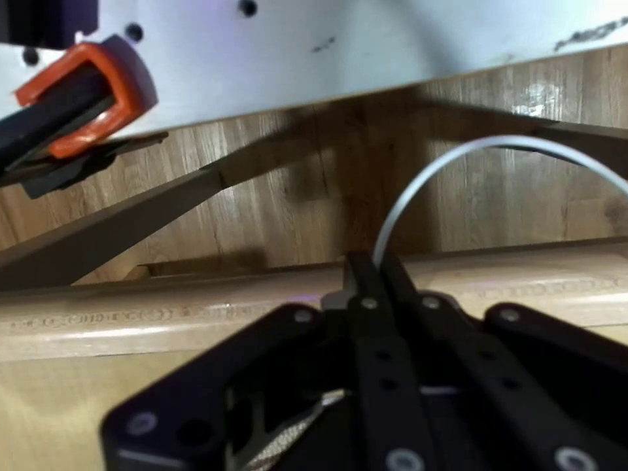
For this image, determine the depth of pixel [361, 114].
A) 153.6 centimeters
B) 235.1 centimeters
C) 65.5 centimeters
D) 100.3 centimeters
D
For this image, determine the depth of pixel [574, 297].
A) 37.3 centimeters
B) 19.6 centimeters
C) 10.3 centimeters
B
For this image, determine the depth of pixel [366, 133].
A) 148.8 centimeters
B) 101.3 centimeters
B
